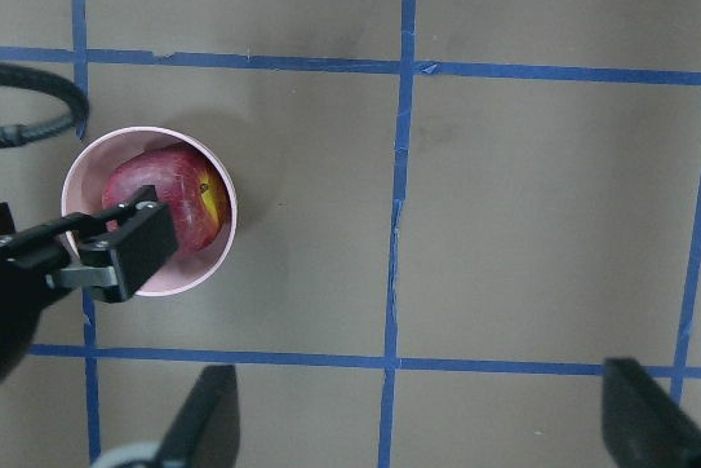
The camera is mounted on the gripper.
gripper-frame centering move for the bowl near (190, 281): left 0.140 metres, down 0.053 metres
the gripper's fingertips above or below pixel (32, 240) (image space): below
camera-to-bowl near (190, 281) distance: 0.417 metres
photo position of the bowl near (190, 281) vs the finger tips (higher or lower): higher
